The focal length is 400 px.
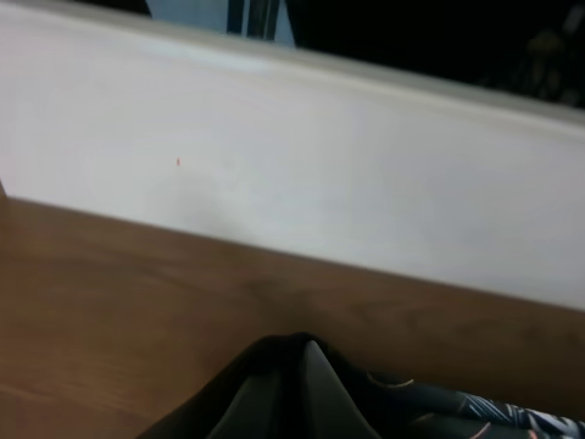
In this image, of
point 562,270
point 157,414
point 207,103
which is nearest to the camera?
point 157,414

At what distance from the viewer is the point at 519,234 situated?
70.5cm

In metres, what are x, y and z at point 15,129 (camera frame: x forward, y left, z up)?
(0.678, 0.480, 0.155)

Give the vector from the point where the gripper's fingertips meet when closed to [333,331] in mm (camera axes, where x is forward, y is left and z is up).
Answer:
(591, -72, -160)

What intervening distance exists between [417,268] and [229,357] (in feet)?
1.333

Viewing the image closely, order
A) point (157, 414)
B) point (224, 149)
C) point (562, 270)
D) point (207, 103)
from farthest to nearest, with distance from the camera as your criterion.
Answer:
point (562, 270) → point (224, 149) → point (207, 103) → point (157, 414)

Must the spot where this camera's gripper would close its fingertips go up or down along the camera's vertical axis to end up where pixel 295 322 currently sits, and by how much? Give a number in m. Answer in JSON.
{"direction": "down", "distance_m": 0.145}

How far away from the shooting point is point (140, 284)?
689 mm

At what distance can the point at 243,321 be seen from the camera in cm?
67.1

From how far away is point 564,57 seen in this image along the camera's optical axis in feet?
1.819

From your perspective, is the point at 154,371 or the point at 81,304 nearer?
the point at 154,371

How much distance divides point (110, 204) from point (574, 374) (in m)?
0.917

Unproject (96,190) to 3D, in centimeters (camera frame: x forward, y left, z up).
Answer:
(74.9, 37.2, 5.4)

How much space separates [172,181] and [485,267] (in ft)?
2.024

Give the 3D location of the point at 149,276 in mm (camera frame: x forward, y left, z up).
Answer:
(705, 256, -101)

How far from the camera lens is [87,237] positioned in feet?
2.445

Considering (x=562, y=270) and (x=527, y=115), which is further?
(x=562, y=270)

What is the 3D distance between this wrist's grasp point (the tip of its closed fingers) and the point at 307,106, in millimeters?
536

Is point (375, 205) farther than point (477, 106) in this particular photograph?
Yes

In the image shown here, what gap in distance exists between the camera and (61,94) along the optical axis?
2.046 ft

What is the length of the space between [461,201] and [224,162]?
0.407 meters

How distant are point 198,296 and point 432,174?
0.446 meters

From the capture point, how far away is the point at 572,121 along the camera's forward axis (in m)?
0.576

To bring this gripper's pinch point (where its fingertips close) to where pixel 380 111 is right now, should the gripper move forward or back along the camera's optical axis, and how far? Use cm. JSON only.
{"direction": "forward", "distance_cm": 48.8}

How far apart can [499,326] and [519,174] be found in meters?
0.305

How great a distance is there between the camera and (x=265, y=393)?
0.219 ft

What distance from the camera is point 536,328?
763 mm
